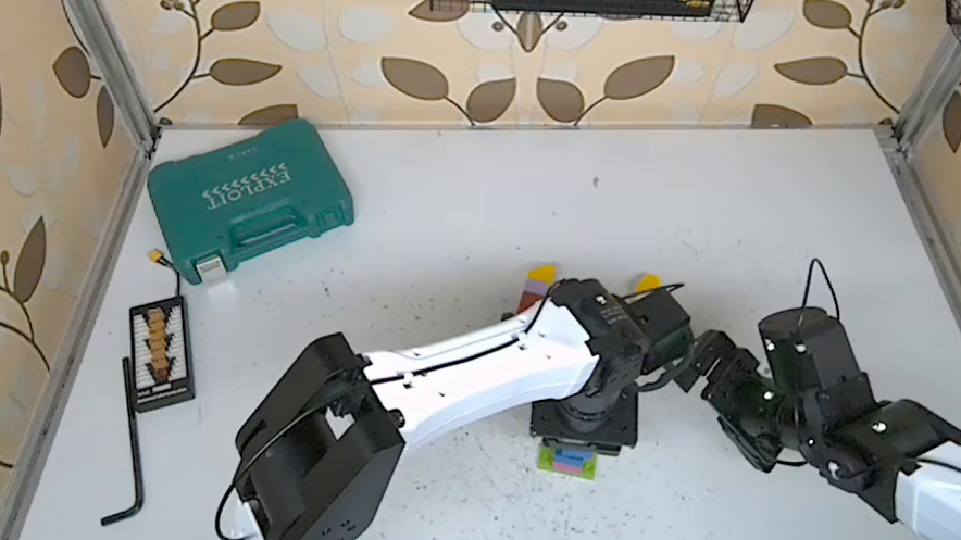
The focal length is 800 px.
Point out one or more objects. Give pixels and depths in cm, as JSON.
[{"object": "black parallel charging board", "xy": [166, 354], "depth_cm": 97.1}, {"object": "red black cable yellow plug", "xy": [178, 292], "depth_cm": 103.4}, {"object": "green plastic tool case", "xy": [227, 209], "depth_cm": 107.3}]
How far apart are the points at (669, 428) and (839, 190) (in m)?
0.468
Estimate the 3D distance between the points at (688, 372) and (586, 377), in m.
0.205
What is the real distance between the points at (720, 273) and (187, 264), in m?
0.695
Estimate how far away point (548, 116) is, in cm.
124.8
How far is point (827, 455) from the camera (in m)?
0.609
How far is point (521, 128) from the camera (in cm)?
126.1
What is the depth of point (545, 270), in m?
1.046
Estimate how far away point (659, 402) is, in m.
0.949
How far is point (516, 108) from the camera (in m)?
1.237
